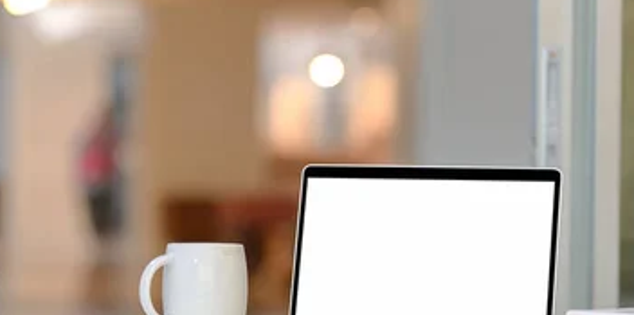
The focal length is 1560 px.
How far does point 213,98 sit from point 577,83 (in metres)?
11.4

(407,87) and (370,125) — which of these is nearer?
(407,87)

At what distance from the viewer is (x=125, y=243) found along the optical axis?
15.8 metres

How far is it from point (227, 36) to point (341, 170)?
12896 millimetres

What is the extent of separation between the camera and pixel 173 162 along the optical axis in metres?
15.1

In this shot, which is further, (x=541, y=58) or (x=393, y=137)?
(x=393, y=137)

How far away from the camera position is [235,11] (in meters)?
15.2

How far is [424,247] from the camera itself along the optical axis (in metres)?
2.28

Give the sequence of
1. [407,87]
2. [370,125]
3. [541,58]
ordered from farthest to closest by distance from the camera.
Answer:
[370,125], [407,87], [541,58]

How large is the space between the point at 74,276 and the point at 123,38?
12.2ft

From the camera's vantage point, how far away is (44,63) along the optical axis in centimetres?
1689

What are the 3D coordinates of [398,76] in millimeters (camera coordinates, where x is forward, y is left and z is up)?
(8788, -459, 454)

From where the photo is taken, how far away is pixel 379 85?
19.9 m

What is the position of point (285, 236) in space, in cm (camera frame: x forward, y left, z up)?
(1269, 26, -64)

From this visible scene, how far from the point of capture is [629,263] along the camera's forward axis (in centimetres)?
398

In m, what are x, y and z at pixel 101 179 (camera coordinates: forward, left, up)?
(17.08, 2.37, -0.24)

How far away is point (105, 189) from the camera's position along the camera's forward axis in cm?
1717

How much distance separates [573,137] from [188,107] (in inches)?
448

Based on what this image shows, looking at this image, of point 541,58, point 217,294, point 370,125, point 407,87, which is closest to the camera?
point 217,294

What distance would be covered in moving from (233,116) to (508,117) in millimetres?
7523

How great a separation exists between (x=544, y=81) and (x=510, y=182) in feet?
5.07

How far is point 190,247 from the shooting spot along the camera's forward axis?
2.22 meters
